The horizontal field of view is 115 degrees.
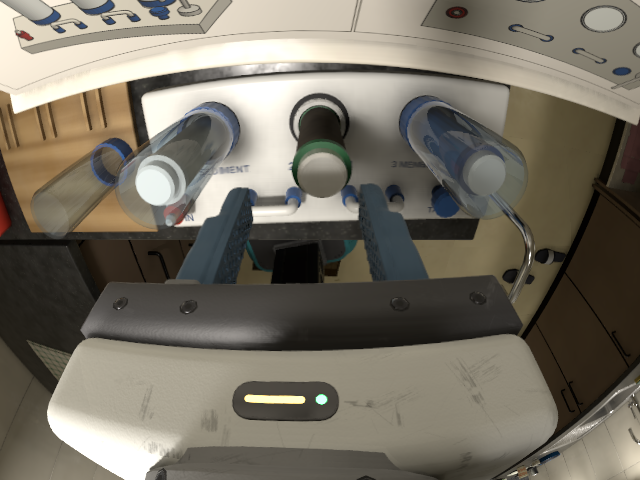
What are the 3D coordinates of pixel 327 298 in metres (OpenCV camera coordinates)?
(0.002, 0.014, 0.074)

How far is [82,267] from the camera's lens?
19.12 inches

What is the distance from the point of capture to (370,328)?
0.218 ft

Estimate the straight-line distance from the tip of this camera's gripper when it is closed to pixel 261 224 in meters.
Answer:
0.271

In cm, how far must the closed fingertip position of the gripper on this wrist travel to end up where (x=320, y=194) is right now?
3.4

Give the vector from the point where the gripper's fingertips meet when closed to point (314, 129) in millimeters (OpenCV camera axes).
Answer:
(4, -58, 53)

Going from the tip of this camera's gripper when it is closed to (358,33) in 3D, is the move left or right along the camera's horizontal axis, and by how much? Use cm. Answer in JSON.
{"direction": "right", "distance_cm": 2.5}

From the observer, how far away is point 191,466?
0.123 ft

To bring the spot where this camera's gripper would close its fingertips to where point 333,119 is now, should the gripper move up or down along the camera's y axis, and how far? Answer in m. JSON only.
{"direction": "up", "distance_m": 0.081}

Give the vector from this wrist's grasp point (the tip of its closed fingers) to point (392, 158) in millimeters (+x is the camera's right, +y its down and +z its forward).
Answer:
(84, -67, 162)

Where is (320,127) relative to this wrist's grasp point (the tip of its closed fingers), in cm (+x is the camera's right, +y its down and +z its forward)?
(0.8, -6.1, 5.5)

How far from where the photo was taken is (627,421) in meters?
1.198

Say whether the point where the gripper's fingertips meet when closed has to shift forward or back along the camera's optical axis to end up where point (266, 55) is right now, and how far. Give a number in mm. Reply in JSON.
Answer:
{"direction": "back", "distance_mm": 27}

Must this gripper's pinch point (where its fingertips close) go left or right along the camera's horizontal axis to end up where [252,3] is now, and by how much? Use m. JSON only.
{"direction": "left", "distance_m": 0.018}

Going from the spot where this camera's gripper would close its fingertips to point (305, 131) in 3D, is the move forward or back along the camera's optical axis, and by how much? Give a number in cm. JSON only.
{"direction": "forward", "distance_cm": 6.0}

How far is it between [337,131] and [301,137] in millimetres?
28

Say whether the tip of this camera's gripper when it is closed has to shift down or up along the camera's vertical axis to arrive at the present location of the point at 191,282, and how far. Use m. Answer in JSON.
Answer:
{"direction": "down", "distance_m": 0.033}

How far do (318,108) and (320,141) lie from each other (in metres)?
0.107

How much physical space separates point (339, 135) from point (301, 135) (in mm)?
28

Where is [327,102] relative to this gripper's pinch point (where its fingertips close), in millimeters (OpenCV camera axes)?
(15, -107, 113)
